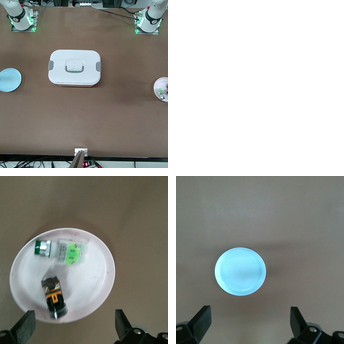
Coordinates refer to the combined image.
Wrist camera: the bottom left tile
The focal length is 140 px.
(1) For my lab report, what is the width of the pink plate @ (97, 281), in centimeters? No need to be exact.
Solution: I'd estimate 19cm.
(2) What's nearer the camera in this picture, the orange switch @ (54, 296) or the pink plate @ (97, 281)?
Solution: The orange switch.
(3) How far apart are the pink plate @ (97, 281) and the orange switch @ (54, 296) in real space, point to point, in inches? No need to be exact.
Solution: That's roughly 4in.
